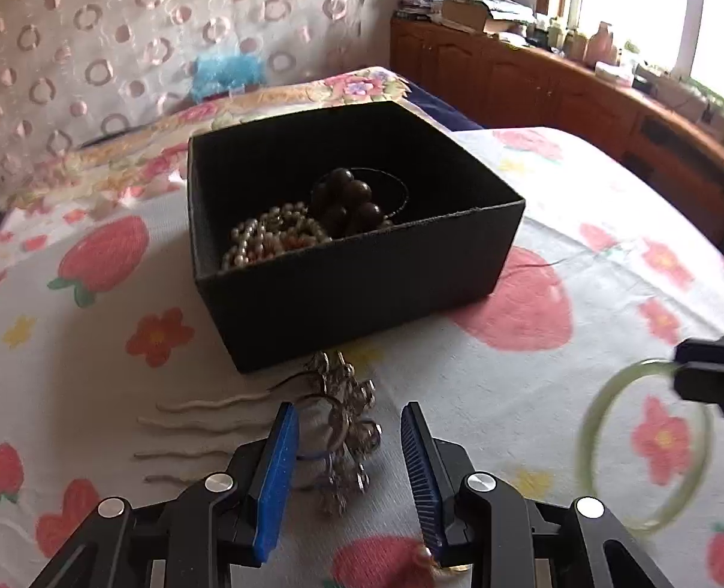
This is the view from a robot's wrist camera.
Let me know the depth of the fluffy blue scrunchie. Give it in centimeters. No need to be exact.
not found
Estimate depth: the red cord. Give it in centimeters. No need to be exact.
no red cord in view
Point to an ornate silver hair comb, then give the depth in centimeters.
[341, 424], 12 centimeters
In this picture, how far from the camera is the surface at [513, 517]? Give it in centimeters. No need to be exact.
6 centimeters
